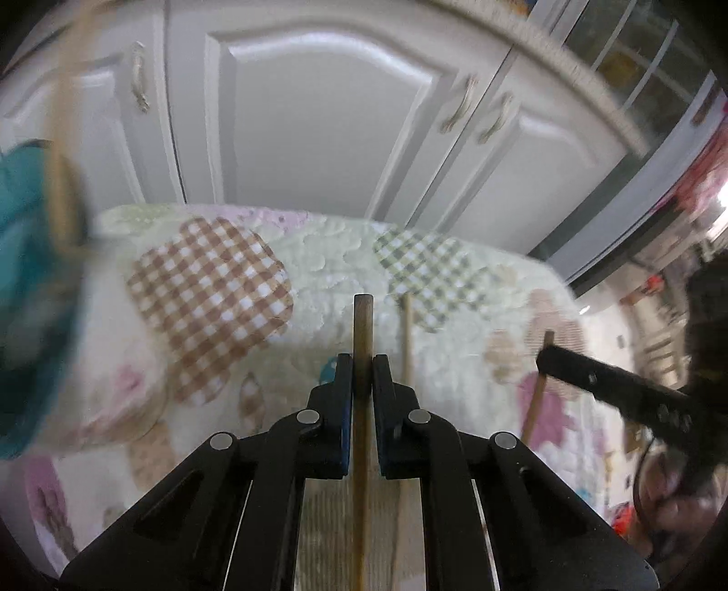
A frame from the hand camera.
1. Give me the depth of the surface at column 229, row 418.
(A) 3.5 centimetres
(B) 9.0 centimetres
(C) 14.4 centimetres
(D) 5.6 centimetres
(C)
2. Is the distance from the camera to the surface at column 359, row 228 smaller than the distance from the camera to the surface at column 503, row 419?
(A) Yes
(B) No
(B)
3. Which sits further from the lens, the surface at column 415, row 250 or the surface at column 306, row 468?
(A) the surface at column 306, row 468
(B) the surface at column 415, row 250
(B)
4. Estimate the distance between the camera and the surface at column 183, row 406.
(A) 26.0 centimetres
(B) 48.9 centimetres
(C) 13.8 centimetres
(C)
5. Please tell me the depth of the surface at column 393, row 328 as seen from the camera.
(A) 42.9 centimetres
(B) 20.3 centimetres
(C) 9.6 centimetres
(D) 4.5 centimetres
(B)
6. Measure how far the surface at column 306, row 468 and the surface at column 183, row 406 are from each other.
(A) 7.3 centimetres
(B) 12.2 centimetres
(B)
